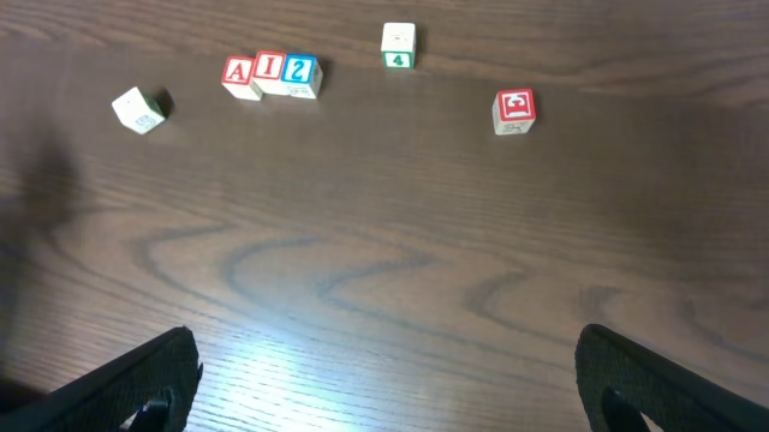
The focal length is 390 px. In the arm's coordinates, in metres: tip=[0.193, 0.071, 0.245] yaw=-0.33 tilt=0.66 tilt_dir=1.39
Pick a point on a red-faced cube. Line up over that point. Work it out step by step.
Red-faced cube: at (244, 89)
Spot straight below the gripper: (416, 317)
Error right in the image ≈ -0.166 m
Error up in the image ≈ 0.219 m
Image right, in the arm's axes = (cos(yaw), sin(yaw)) = (cos(-0.33), sin(-0.33)) = (0.946, -0.324)
Image up, in the arm's axes = (-sin(yaw), cos(yaw)) = (0.324, 0.946)
Move = error right × image right + error up × image up = -0.166 × (0.946, -0.324) + 0.219 × (0.324, 0.946) = (-0.086, 0.261) m
Target = tip + move = (0.193, 0.071) + (-0.086, 0.261) = (0.107, 0.332) m
Length of the move = √((-0.086)² + 0.261²) = 0.275 m
Lined up before the move (within 0.02 m)? 0.275 ≥ 0.02, so no
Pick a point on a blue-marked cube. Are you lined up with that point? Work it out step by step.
Blue-marked cube: at (303, 73)
Spot straight below the gripper: (416, 317)
Error right in the image ≈ -0.103 m
Error up in the image ≈ 0.226 m
Image right, in the arm's axes = (cos(yaw), sin(yaw)) = (cos(-0.33), sin(-0.33)) = (0.946, -0.324)
Image up, in the arm's axes = (-sin(yaw), cos(yaw)) = (0.324, 0.946)
Move = error right × image right + error up × image up = -0.103 × (0.946, -0.324) + 0.226 × (0.324, 0.946) = (-0.024, 0.247) m
Target = tip + move = (0.193, 0.071) + (-0.024, 0.247) = (0.169, 0.318) m
Length of the move = √((-0.024)² + 0.247²) = 0.248 m
Lined up (within 0.02 m)? 0.248 ≥ 0.02, so no
